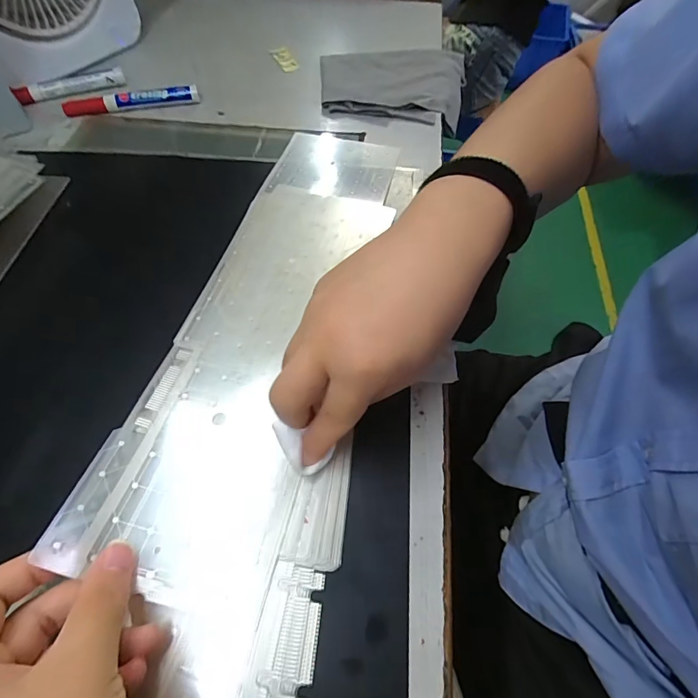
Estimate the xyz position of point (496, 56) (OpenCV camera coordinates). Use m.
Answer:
(0.383, -0.761, 1.073)

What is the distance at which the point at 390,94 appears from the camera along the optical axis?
0.468 metres

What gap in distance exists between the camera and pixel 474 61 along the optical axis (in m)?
1.050

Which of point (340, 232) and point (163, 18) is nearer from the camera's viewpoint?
point (340, 232)

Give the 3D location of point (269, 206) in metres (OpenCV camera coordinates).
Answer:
(-0.070, -0.125, 0.360)

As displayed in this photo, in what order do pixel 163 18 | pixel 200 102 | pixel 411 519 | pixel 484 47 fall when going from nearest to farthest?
pixel 411 519, pixel 200 102, pixel 163 18, pixel 484 47

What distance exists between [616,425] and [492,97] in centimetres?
119.7

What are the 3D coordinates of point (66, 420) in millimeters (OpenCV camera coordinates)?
(-185, 47, 271)

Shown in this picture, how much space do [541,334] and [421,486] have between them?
0.706 m

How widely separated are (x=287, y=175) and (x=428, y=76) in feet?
0.817

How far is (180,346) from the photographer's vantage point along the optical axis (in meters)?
0.281

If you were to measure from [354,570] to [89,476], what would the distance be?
15.0 cm

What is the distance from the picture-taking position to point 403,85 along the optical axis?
0.480m

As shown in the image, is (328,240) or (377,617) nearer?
(377,617)

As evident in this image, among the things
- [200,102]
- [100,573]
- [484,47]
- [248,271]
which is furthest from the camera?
[484,47]

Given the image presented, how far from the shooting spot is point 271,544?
0.717 feet

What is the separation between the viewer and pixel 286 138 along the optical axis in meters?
0.428

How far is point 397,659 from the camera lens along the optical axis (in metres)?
0.197

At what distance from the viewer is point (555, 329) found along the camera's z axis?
83.9 centimetres

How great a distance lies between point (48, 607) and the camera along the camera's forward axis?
18.9 cm

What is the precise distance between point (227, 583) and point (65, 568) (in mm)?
75

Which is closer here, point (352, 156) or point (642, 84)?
point (642, 84)

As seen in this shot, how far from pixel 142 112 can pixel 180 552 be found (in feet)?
1.499
